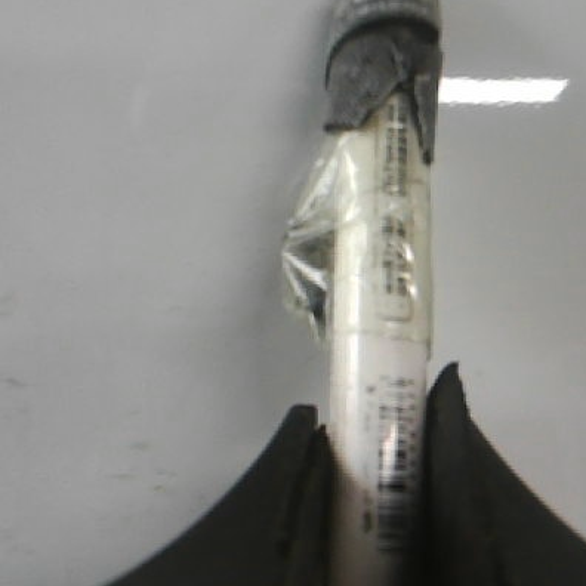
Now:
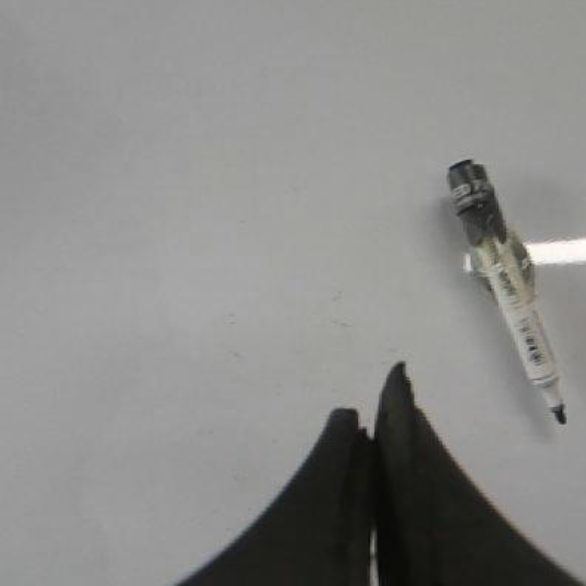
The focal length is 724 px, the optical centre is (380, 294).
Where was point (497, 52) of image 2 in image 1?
out of view
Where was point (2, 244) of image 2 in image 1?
out of view
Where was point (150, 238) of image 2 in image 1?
out of view
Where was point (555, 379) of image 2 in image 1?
hidden
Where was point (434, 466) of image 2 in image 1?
on the gripper
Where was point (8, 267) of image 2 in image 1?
out of view
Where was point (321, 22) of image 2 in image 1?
out of view
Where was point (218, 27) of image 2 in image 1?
out of view
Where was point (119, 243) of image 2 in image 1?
out of view
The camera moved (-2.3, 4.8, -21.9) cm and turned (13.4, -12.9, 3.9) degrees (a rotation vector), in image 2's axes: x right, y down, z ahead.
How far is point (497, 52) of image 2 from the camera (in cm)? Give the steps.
In image 1: out of view, so can't triangulate
Depth by eye ~ 37.3 cm
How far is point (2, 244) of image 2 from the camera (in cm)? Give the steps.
In image 1: out of view, so can't triangulate
Depth by eye ~ 39.2 cm
